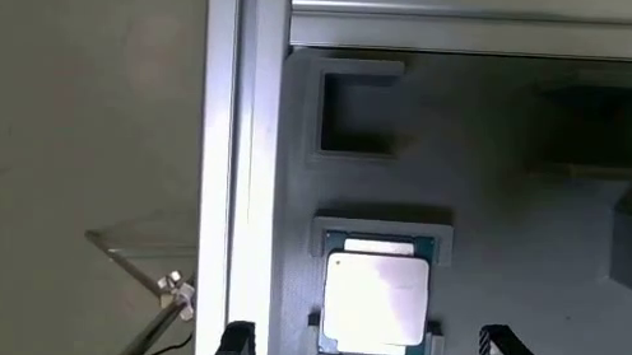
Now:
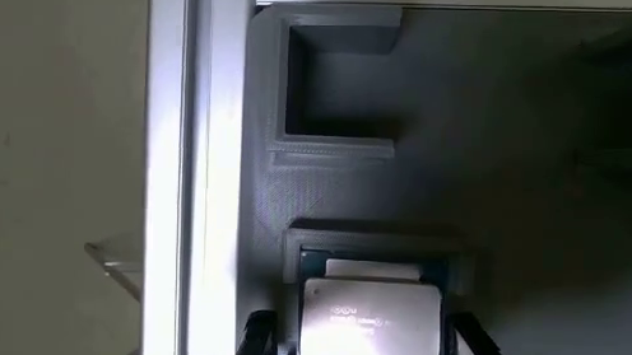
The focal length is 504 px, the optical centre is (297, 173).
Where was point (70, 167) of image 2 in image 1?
[72, 156]
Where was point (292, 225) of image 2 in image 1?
[318, 214]
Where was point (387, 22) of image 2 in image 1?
[395, 71]
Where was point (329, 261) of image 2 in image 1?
[347, 240]
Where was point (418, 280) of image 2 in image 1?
[412, 255]
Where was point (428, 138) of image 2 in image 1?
[420, 149]
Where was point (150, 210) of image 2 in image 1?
[206, 202]
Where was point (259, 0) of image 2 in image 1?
[291, 42]
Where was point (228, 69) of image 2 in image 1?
[268, 94]
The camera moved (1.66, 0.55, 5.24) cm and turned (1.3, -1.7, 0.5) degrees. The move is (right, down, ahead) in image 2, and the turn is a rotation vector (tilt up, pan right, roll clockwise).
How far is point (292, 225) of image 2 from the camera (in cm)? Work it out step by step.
Match in image 1: (318, 214)
Lens distortion: small
Without the rotation = (318, 214) rotated by (-1.3, 1.7, -0.5) degrees = (333, 225)
Disparity in x = 333 - 292 = 41 px
Pixels from centre = 333 - 297 = 36 px
Depth = (focal length * move right - pixels from centre * move ahead) / disparity = (504 * 1.66 - 36 * 5.24) / 41 = (836.64 - 188.64) / 41 = 648 / 41 = 15.8 cm
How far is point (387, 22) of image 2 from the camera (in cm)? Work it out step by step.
Match in image 1: (395, 71)
Lens distortion: small
Without the rotation = (395, 71) rotated by (-1.3, 1.7, -0.5) degrees = (409, 81)
Disparity in y = 81 - 22 = 59 px
Pixels from centre = 81 - 173 = -92 px
Depth = (focal length * move down - pixels from centre * move ahead) / disparity = (504 * 0.55 - (-92) * 5.24) / 59 = (277.2 - (-482.08)) / 59 = 759.28 / 59 = 12.9 cm
